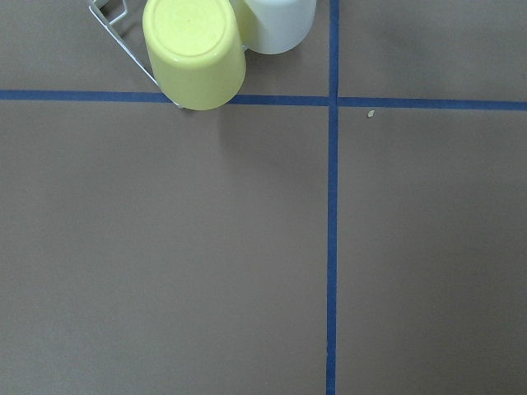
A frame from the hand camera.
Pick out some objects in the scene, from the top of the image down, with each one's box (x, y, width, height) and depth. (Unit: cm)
yellow cup: [143, 0, 102, 110], 23.2 cm
white cup: [230, 0, 86, 54], 27.5 cm
white wire rack: [88, 0, 70, 86], 38.3 cm

